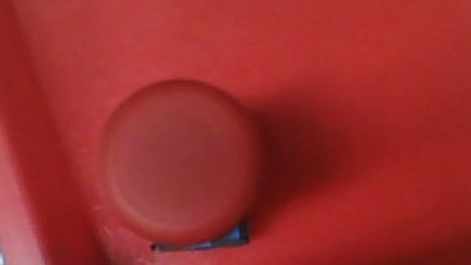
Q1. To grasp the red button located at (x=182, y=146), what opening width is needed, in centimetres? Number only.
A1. 3.6

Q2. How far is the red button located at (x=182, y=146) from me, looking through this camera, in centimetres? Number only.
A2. 17.0

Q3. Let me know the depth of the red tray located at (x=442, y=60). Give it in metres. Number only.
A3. 0.239

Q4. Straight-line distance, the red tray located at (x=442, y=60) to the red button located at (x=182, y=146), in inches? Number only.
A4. 4.5

